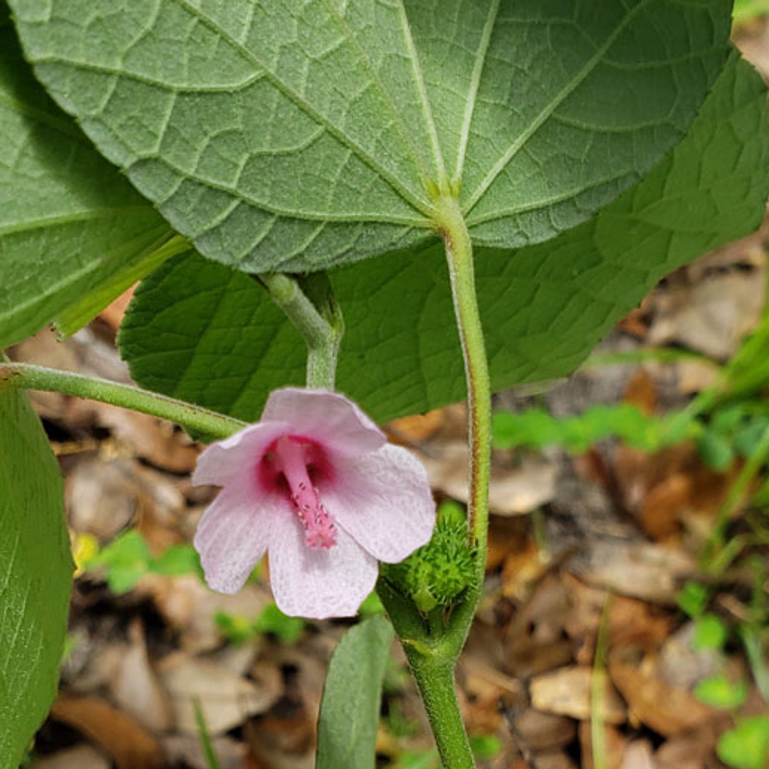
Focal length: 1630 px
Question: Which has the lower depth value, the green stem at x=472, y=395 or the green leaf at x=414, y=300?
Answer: The green stem.

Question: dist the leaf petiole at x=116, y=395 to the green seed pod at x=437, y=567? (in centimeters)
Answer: Approximately 3.6 centimeters.

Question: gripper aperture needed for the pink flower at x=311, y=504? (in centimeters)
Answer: It's about 2.4 centimeters across.

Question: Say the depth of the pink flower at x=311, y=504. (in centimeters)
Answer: I'd say 16.6 centimeters.

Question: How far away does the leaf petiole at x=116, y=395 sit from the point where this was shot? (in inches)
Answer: It's about 6.4 inches away.

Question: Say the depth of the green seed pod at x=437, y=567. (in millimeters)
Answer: The green seed pod at x=437, y=567 sits about 160 millimeters away.

